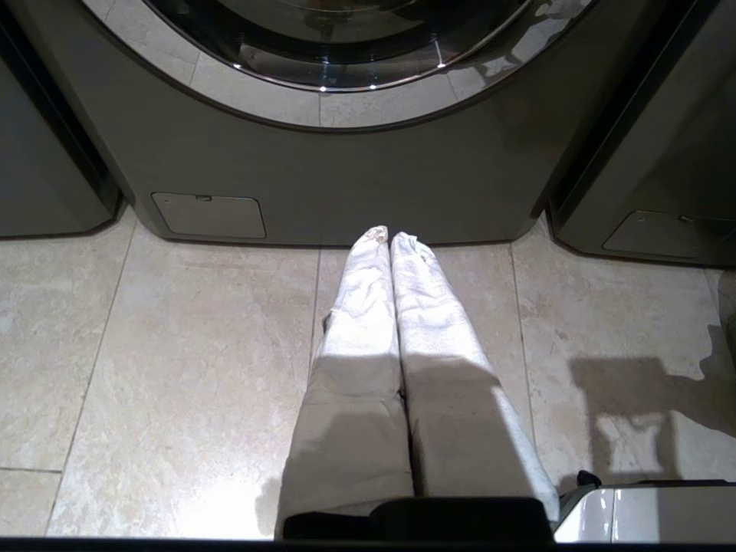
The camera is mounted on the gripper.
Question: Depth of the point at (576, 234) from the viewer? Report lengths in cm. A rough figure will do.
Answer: 85 centimeters

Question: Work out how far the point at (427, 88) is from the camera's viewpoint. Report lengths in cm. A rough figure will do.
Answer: 56 centimeters

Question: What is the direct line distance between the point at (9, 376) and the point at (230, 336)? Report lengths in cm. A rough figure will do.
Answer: 34 centimeters

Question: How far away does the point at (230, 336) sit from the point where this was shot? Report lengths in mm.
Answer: 790 millimeters

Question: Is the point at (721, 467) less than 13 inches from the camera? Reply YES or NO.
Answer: NO

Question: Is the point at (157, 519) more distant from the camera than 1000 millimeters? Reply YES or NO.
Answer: NO

